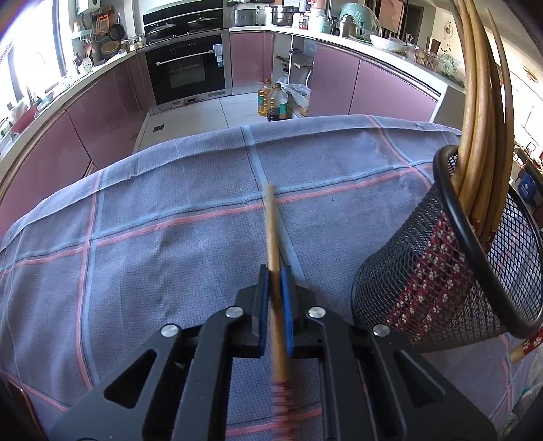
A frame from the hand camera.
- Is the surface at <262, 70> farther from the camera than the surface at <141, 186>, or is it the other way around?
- The surface at <262, 70>.
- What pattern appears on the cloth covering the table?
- A checked pattern of crossing stripes.
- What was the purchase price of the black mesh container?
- The price of the container cannot be determined from the photo.
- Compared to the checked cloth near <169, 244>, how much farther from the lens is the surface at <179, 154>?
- 41mm.
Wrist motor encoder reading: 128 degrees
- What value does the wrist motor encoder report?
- 128 degrees.
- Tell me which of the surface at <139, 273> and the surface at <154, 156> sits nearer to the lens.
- The surface at <139, 273>.
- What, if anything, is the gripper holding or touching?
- A thin wooden stick lies between the gripper's fingertips, although it is not clear whether they are grasping it.
